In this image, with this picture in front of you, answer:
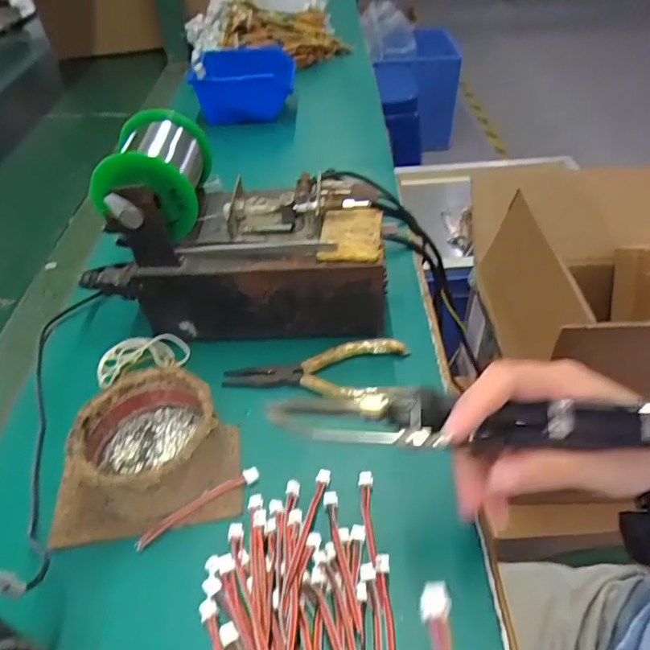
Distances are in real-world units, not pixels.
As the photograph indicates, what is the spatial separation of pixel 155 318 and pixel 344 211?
161 mm

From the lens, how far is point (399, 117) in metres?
1.563

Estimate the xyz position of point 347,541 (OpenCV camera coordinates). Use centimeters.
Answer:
(1.2, 11.7, 28.4)

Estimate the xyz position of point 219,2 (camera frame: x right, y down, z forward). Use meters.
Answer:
(-0.163, -0.496, 0.807)

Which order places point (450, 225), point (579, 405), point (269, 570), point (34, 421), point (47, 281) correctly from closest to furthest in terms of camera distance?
1. point (579, 405)
2. point (269, 570)
3. point (34, 421)
4. point (47, 281)
5. point (450, 225)

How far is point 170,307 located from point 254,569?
19.4cm

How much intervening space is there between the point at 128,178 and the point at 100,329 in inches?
6.09

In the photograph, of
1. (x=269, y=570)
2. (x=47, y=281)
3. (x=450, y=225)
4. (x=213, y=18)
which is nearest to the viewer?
(x=269, y=570)

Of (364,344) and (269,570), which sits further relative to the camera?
(364,344)

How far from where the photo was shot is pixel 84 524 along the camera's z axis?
0.305m

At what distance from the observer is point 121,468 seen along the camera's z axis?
327mm

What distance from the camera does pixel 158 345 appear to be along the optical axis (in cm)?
40.4

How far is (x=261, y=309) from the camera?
0.382 meters

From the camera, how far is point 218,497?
309 mm

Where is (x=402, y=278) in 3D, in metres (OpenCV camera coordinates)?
(0.073, -0.044, 0.495)

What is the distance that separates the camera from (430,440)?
0.775 feet

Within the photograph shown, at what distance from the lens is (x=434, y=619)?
16.4 cm

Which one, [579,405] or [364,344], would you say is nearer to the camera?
[579,405]

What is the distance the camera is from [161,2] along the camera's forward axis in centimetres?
86.4

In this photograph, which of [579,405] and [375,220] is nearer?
[579,405]

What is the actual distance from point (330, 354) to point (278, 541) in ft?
0.461

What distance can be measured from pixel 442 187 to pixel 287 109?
0.661 m

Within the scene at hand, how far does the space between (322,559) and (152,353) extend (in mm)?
207
